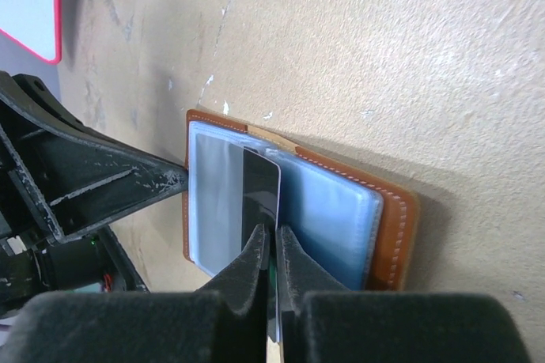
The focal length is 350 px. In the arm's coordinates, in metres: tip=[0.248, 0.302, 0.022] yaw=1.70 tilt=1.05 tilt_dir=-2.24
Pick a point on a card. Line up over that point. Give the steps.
Card: pixel (261, 186)
Going straight down, the gripper lands at: (297, 224)
Error right in the image: about -0.009 m
Error up in the image: about 0.018 m
Image right, in the arm's axes = (cos(yaw), sin(yaw)) = (cos(1.70), sin(1.70)) = (-0.129, 0.992)
Image up, in the arm's axes = (-sin(yaw), cos(yaw)) = (-0.992, -0.129)
Move = error right * image right + error up * image up = -0.009 * (-0.129, 0.992) + 0.018 * (-0.992, -0.129) = (-0.017, -0.011) m
Target = tip + move = (0.248, 0.302) + (-0.017, -0.011) = (0.231, 0.291) m
Distance to move = sqrt((-0.017)^2 + (-0.011)^2) = 0.02025 m
Already lined up (within 0.02 m)? 0.02025 >= 0.02, so no
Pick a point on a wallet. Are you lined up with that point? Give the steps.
Wallet: pixel (397, 231)
Going straight down, the gripper lands at: (297, 224)
Error right in the image: about 0.056 m
Error up in the image: about 0.013 m, ignoring height (the point only appears below the landing spot because of the viewpoint)
Image right, in the arm's axes = (cos(yaw), sin(yaw)) = (cos(1.70), sin(1.70)) = (-0.129, 0.992)
Image up, in the arm's axes = (-sin(yaw), cos(yaw)) = (-0.992, -0.129)
Move = error right * image right + error up * image up = 0.056 * (-0.129, 0.992) + 0.013 * (-0.992, -0.129) = (-0.020, 0.054) m
Target = tip + move = (0.248, 0.302) + (-0.020, 0.054) = (0.228, 0.356) m
Distance to move = sqrt((-0.020)^2 + 0.054^2) = 0.058 m
Lined up (within 0.02 m)? 0.058 >= 0.02, so no
